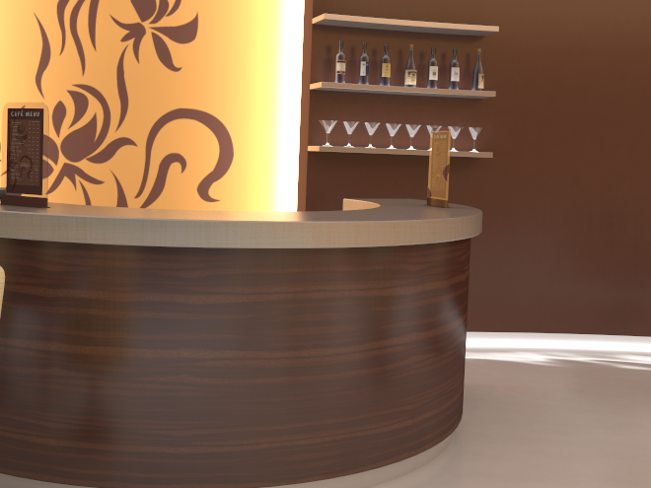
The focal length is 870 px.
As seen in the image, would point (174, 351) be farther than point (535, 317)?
No

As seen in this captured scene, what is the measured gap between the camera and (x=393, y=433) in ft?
11.9

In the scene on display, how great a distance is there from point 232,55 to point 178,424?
384 centimetres

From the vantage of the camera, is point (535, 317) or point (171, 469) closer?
point (171, 469)

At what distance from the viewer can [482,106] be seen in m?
6.28

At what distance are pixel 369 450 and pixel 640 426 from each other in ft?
5.97

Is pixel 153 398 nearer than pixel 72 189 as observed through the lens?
Yes

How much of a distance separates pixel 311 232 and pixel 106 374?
0.92 m

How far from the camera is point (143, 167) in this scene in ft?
20.5

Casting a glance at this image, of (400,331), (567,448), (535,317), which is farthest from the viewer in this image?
(535,317)

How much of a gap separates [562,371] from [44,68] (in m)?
4.01

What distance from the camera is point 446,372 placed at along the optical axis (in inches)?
155

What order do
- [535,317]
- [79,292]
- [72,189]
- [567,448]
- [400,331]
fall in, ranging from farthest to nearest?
[535,317] → [72,189] → [567,448] → [400,331] → [79,292]

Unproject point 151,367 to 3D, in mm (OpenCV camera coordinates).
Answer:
(-637, 450, 3208)

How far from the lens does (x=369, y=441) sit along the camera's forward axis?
3.55 metres

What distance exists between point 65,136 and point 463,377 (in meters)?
3.30

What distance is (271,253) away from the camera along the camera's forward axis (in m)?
3.25

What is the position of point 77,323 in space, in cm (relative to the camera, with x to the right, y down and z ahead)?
(-91, 29, 321)

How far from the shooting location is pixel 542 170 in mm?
6384

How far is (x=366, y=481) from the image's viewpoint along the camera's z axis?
11.8 ft

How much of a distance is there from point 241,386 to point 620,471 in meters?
1.81

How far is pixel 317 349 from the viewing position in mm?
3363

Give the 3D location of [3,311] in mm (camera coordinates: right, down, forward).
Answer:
(-1217, 253, 3294)
